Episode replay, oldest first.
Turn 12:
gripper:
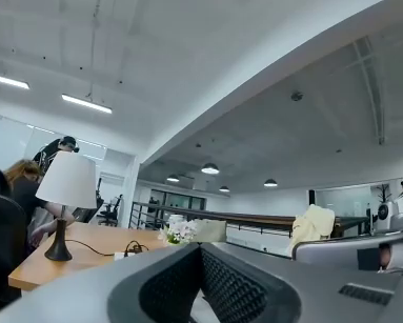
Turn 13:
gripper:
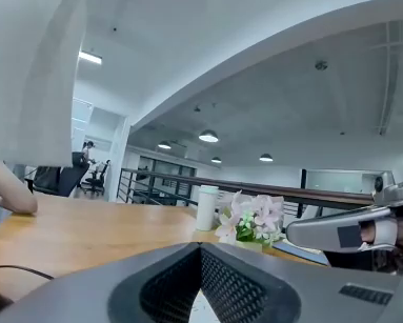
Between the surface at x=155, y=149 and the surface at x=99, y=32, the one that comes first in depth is the surface at x=99, y=32.
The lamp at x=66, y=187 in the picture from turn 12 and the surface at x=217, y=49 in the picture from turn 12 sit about 2.97 m from each other.
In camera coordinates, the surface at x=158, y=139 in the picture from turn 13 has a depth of 5.88 m.
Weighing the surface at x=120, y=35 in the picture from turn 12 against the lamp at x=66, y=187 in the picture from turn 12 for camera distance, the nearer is the lamp at x=66, y=187 in the picture from turn 12.
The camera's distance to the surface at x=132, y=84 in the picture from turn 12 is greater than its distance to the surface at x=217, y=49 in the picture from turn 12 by 1.06 m.
